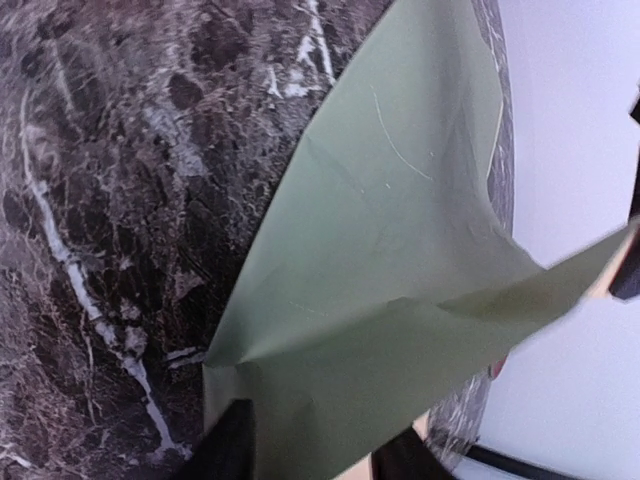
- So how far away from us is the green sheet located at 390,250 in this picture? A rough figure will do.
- 24 centimeters
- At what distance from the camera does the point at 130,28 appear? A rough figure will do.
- 11 centimeters
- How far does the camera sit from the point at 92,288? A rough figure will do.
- 12 centimeters
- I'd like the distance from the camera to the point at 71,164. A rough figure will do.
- 11 centimeters
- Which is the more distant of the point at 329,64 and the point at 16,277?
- the point at 329,64
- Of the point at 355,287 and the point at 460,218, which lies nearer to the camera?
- the point at 355,287
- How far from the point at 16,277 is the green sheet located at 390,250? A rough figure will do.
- 22 centimeters
